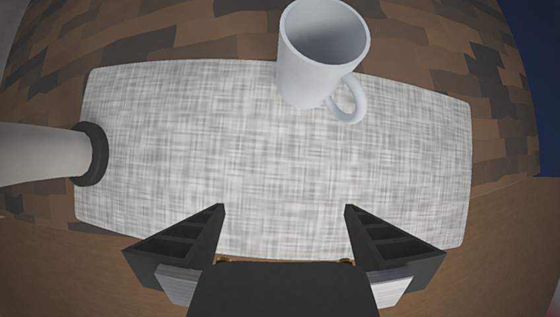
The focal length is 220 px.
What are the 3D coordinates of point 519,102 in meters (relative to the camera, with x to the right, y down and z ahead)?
(0.532, -0.126, 0.270)

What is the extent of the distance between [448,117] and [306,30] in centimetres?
23.9

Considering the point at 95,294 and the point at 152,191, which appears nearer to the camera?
the point at 152,191

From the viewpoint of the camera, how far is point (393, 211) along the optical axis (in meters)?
0.245

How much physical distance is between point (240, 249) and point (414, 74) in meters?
0.322

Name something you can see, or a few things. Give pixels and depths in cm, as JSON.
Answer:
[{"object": "mug", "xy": [323, 43], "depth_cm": 20.4}]

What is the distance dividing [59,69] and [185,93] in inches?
11.58

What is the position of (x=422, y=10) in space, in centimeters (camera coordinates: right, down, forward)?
(24.2, -25.1, 26.1)

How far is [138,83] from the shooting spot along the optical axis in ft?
0.775

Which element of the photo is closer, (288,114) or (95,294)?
(288,114)

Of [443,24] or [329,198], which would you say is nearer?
[329,198]

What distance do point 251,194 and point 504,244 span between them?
188.7 cm

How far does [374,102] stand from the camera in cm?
24.9

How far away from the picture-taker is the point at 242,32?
0.245 m

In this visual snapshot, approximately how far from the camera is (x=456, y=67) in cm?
26.0

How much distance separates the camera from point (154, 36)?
24.0 cm

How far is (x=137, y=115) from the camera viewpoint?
0.771 feet

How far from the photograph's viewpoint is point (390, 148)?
24.8 cm
